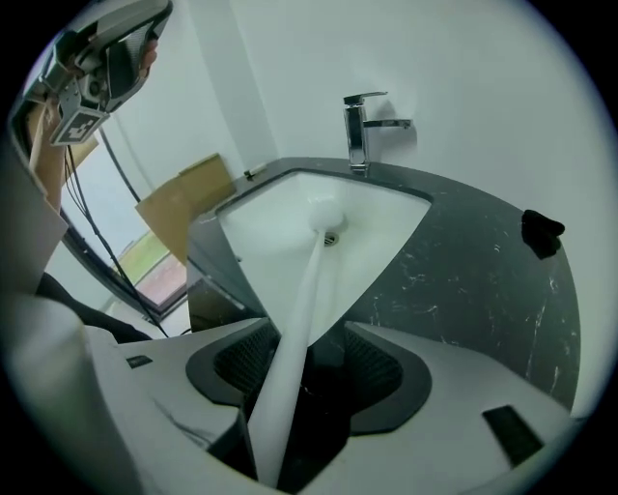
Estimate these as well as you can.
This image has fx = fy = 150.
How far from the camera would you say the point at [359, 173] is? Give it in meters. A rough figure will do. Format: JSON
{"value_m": 0.33}
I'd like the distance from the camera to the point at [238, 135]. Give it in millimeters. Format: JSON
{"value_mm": 582}
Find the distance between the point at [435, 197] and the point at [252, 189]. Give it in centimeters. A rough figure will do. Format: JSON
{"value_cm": 49}
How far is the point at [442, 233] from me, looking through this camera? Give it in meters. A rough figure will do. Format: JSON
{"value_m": 0.15}
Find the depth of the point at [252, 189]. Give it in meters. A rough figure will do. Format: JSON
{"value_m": 0.46}
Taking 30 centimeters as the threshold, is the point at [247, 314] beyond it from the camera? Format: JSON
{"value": false}
